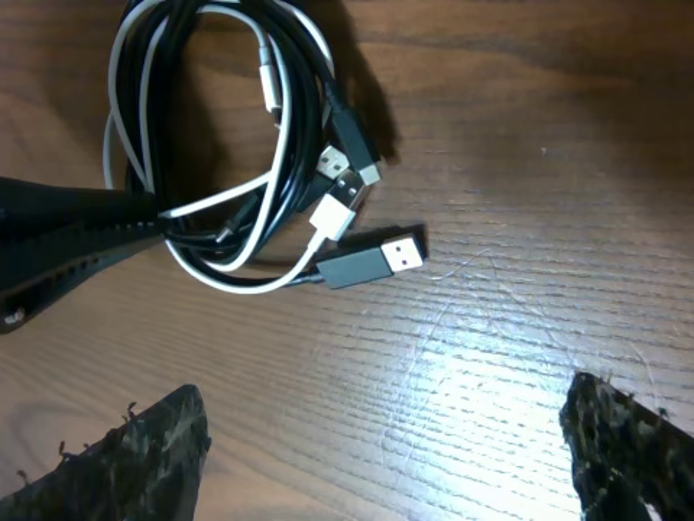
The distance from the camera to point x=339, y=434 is 20.5 centimetres.
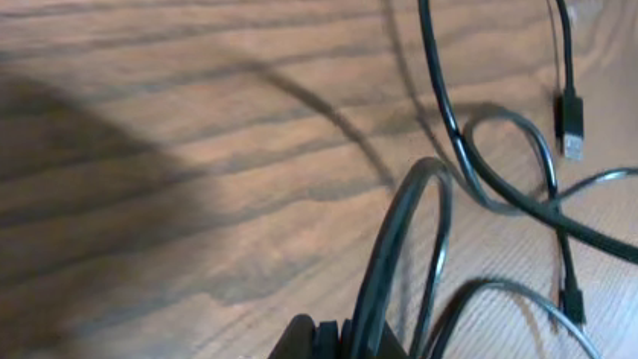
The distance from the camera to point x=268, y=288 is 14.1 centimetres.
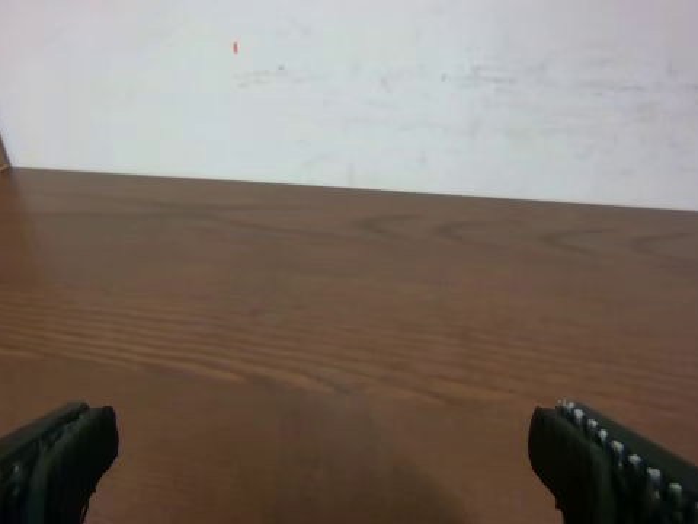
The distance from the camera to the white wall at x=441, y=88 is 54.9 centimetres.
